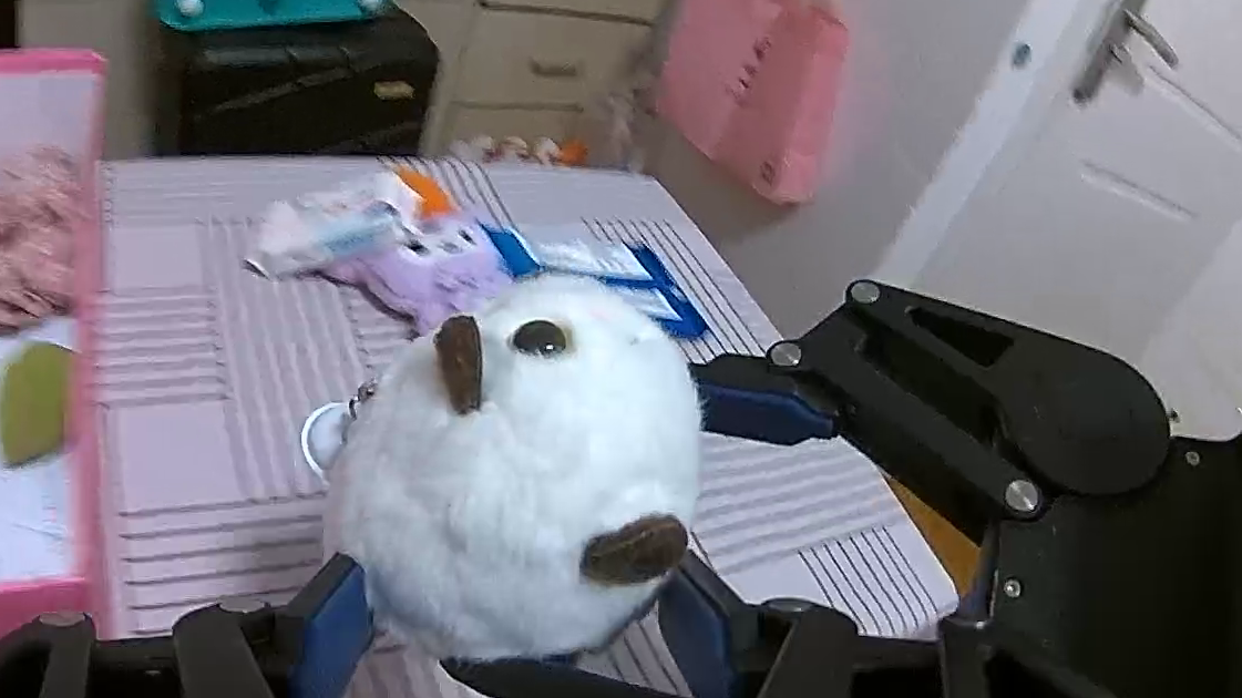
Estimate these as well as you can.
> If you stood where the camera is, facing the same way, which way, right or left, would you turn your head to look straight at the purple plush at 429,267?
Left.
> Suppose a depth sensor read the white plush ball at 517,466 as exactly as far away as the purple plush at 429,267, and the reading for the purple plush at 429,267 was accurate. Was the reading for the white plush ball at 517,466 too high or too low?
Too high.
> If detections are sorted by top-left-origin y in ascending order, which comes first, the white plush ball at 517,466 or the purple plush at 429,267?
The purple plush.
